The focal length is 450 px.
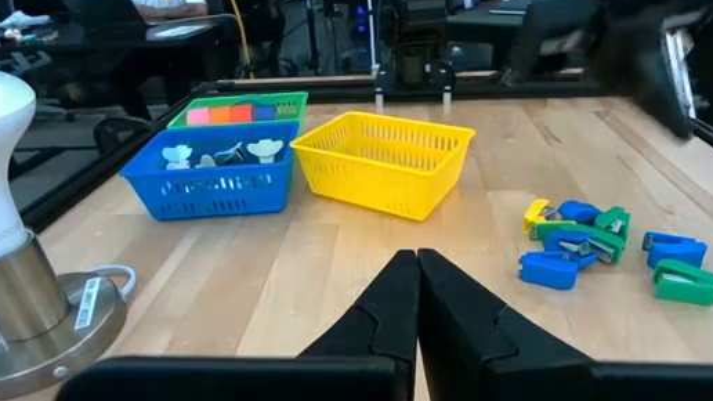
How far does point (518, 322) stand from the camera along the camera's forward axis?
6.8cm

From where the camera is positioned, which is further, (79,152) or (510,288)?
(79,152)

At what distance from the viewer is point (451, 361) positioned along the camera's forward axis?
0.072 meters

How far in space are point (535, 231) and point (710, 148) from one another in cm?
30.2

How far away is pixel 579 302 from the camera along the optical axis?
0.981 ft

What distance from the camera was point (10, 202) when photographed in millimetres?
259

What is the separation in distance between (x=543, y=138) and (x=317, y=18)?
264.2 centimetres

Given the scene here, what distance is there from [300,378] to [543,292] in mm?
310

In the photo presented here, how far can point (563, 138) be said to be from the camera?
542 mm

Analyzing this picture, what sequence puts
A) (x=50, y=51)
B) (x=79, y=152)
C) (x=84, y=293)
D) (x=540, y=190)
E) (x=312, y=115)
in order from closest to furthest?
(x=84, y=293)
(x=540, y=190)
(x=312, y=115)
(x=50, y=51)
(x=79, y=152)

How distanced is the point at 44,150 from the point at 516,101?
3.663m

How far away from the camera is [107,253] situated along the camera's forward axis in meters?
0.391

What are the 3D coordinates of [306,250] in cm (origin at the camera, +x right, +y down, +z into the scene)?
(-4.2, 4.2, 37.7)

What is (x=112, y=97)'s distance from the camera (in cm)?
247.0

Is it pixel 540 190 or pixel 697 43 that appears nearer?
pixel 697 43

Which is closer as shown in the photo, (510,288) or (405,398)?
(405,398)

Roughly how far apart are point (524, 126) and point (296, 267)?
1.274ft

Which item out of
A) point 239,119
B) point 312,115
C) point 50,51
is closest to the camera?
point 239,119

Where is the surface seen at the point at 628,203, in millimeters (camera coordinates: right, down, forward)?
(252, 3, 403)

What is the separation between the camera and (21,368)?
264mm

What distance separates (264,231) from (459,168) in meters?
0.199

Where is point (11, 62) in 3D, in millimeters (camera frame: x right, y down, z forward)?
(-1936, -774, 2539)

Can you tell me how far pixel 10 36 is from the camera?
233.6 centimetres
